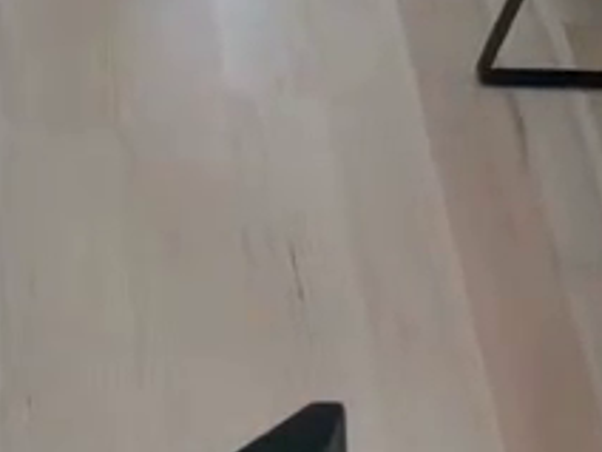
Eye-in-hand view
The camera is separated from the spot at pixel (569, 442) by 0.368 m.
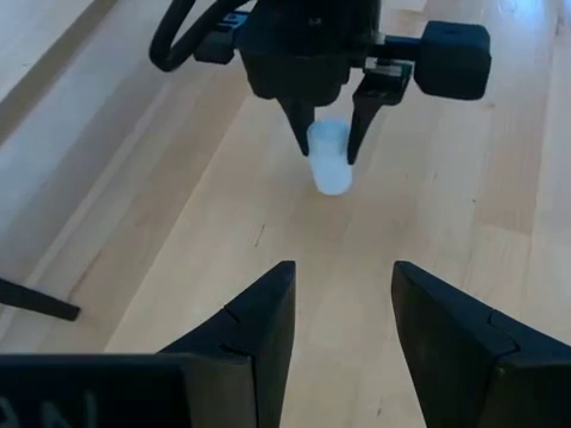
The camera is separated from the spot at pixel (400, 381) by 0.258 m.
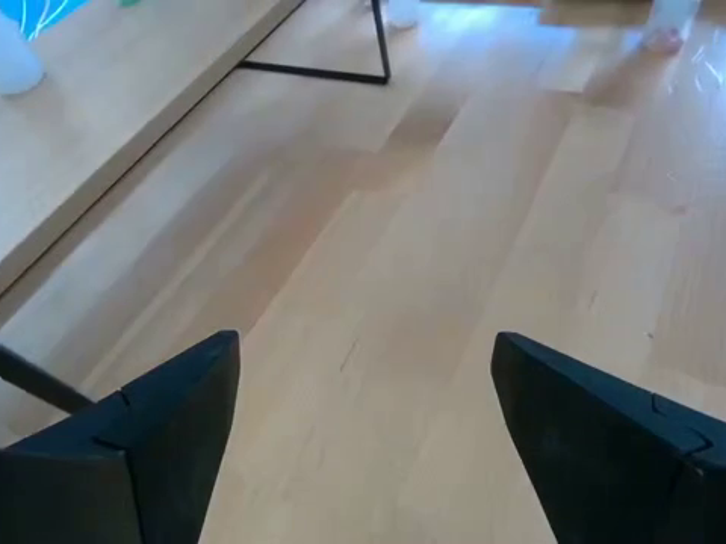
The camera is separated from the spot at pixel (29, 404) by 0.332 m.
